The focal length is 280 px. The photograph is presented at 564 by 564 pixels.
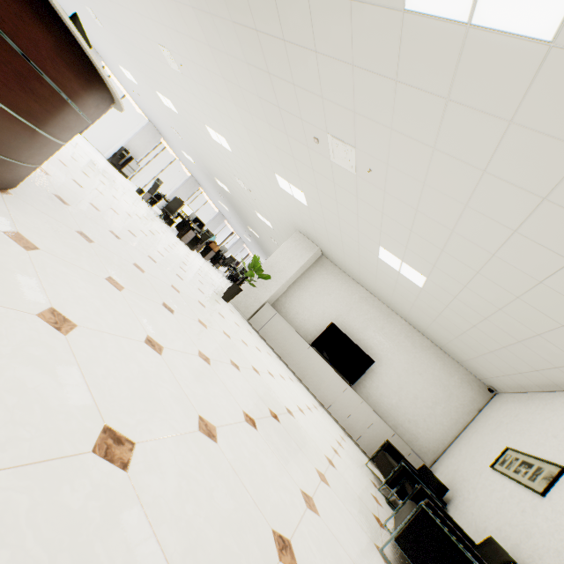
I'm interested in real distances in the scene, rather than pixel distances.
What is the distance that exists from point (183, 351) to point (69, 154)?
6.11m

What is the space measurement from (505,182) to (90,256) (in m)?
3.67

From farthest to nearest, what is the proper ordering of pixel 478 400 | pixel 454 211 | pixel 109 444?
pixel 478 400
pixel 454 211
pixel 109 444

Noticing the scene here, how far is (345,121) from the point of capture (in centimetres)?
338

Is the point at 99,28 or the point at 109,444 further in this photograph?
the point at 99,28

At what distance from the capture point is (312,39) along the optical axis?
284 centimetres

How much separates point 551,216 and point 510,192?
0.36 meters

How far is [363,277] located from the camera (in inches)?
285

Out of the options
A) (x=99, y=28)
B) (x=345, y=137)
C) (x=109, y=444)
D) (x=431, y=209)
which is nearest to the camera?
(x=109, y=444)

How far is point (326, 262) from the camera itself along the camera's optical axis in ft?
27.9

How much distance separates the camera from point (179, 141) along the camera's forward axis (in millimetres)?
12680

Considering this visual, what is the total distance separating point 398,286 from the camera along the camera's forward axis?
595 cm

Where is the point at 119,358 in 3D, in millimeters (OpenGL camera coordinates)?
(-943, -442, -1636)

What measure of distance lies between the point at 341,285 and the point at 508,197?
5.68 m

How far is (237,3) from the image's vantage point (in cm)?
328

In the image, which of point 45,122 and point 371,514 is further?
point 371,514

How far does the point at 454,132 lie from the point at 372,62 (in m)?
0.97

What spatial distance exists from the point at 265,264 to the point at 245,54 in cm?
535

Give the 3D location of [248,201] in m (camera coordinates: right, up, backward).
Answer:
(-1.28, 3.13, -10.95)

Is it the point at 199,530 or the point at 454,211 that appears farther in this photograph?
the point at 454,211

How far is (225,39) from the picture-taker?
13.1 feet

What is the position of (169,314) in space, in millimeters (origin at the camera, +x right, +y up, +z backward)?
(-1196, -342, -3002)

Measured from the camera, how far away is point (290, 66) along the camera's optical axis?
3.39m
